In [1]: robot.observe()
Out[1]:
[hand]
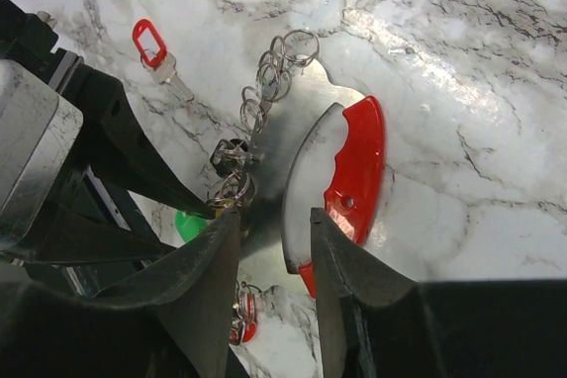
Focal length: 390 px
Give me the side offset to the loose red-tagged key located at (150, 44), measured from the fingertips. The lateral move that lines the hand up with the loose red-tagged key located at (150, 44) is 0.105 metres left.
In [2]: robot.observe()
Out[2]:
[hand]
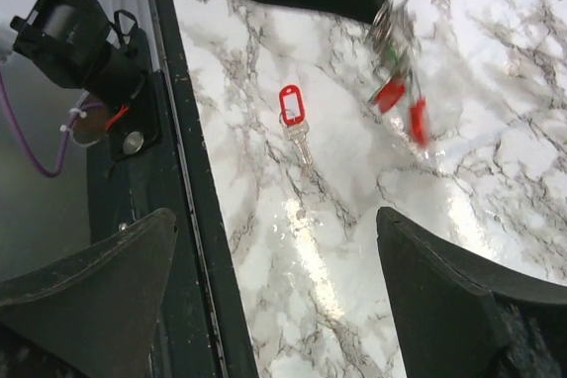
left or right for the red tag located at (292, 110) The red tag located at (292, 110) lies to the gripper's right.
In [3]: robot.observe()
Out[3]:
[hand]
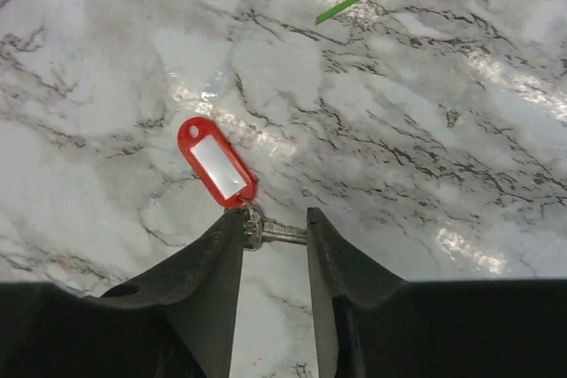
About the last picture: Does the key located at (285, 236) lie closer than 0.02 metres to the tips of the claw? No.
